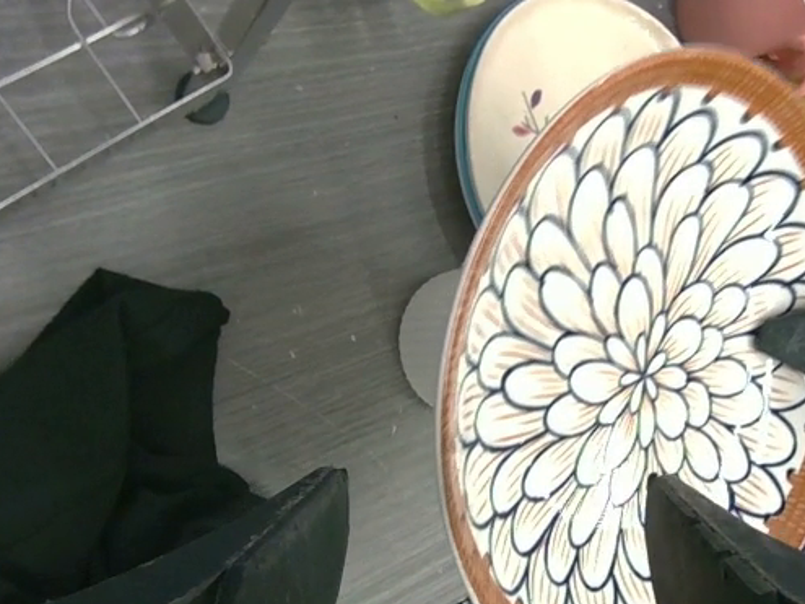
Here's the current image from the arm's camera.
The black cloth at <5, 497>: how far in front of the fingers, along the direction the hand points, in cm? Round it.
5 centimeters
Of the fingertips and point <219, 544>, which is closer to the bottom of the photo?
Point <219, 544>
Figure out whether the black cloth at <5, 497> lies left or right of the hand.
Left
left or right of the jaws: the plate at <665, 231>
Right
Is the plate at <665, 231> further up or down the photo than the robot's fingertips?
Up
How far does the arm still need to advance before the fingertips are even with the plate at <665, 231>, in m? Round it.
0.11 meters
